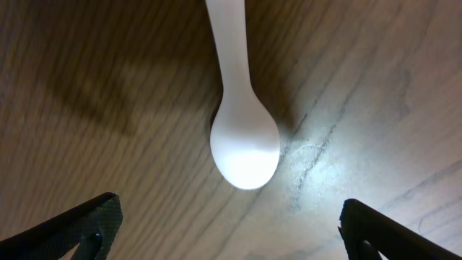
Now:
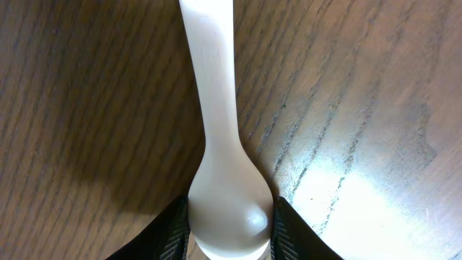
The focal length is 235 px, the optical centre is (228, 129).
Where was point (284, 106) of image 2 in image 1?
[297, 62]
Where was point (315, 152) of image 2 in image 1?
[315, 102]
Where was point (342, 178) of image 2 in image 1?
[334, 125]
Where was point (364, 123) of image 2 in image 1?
[358, 82]
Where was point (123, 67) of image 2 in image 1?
[166, 15]
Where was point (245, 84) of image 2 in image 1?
[267, 39]
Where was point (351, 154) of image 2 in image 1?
[344, 106]
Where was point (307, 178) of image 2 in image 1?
[307, 122]
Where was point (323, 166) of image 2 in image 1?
[321, 114]
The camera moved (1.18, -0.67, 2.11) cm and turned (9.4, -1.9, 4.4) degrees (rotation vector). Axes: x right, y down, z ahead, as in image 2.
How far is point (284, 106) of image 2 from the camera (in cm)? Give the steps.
Match in image 1: (297, 62)
Lens distortion: small
With the camera's turn undone = (297, 62) rotated by (-9.4, 1.9, -4.4) degrees = (299, 96)
Shift in x = 299 - 284 = 15 px
Pixels from centre = 299 - 228 = 71 px
Depth = (focal length · move right - pixels from centre · move ahead) / shift = (235 · 1.18 - 71 · 2.11) / 15 = (277.3 - 149.81) / 15 = 127.49 / 15 = 8.5 cm
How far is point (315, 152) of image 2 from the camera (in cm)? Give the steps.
Match in image 1: (315, 102)
Lens distortion: small
With the camera's turn undone = (315, 102) rotated by (-9.4, 1.9, -4.4) degrees = (322, 134)
Shift in y = 134 - 152 = -18 px
Pixels from centre = 134 - 129 = 5 px
Depth = (focal length · move down - pixels from centre · move ahead) / shift = (235 · (-0.67) - 5 · 2.11) / (-18) = (-157.45 - 10.55) / (-18) = -168 / (-18) = 9.3 cm
